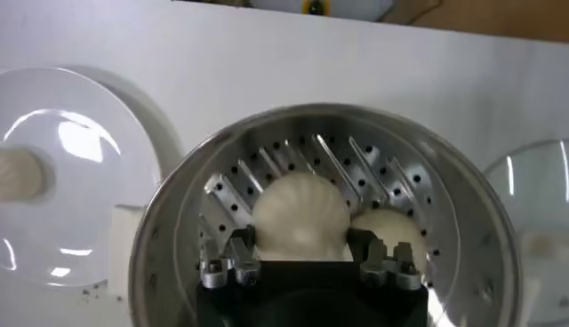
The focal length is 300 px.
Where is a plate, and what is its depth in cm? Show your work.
Position in the image: (66, 119)
Endpoints: (80, 75), (80, 284)
Size in the image = 284 - 75 = 209 px
Real size ≈ 30.9 cm
Distance = focal length · real size / size in the image = 300 · 30.9 / 209 = 44.4 cm
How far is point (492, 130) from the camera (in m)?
0.419
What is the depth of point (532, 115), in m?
0.416
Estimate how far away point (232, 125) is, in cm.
20.3
